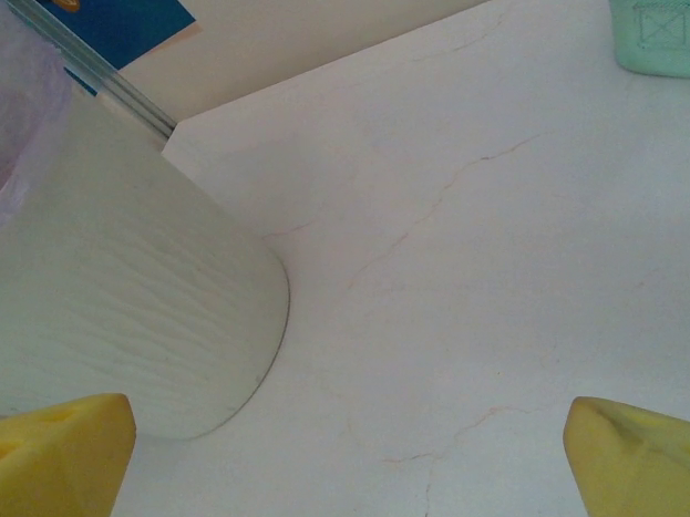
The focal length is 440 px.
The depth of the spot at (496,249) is 32.6 cm.
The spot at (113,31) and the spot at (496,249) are 73.9 cm apart.
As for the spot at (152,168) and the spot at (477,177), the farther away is the spot at (477,177).
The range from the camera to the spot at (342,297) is 39.0 cm.
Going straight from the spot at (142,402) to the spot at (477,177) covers 33.3 cm.
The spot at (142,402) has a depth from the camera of 34.7 cm.
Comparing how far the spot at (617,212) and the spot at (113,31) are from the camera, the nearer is the spot at (617,212).
